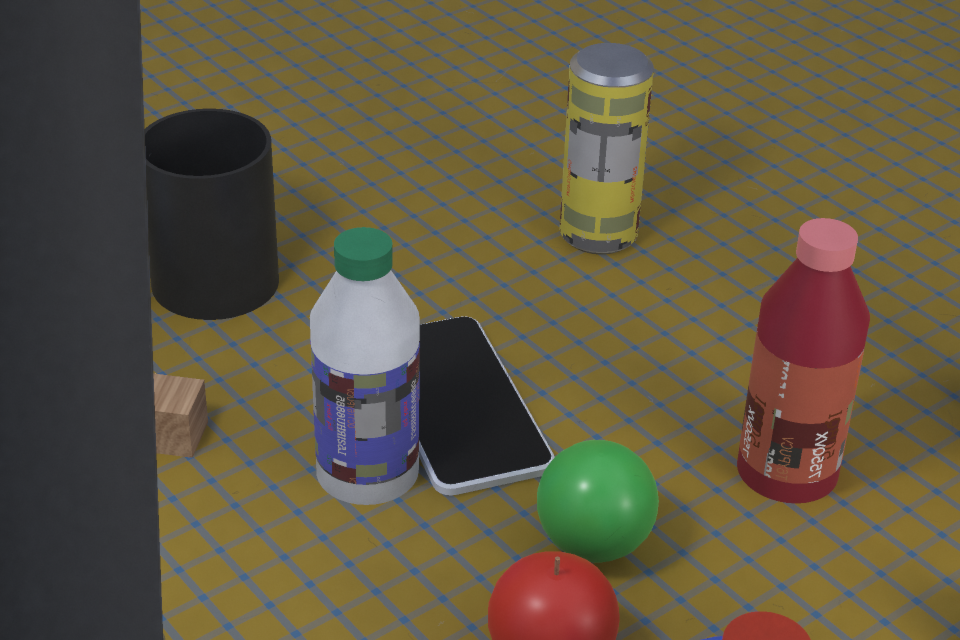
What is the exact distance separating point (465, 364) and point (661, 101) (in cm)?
36.7

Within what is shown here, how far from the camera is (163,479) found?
0.977m

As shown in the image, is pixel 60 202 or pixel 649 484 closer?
pixel 60 202

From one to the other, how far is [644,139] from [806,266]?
24.4cm

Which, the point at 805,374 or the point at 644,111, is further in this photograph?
the point at 644,111

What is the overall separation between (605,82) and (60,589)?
645 millimetres

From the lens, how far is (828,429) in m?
0.944

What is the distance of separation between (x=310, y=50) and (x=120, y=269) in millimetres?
921

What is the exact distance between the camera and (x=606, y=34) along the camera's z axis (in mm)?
1411

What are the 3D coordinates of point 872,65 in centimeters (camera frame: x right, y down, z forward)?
(31.1, -20.1, 138.1)

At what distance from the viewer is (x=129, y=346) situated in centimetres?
49.5

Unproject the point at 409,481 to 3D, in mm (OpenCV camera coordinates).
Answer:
(-39, 90, 972)

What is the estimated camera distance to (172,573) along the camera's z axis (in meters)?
0.919

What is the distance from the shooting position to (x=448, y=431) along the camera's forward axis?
1.003 metres

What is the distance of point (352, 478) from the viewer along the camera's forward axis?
0.953 meters

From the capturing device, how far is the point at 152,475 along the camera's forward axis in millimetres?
528
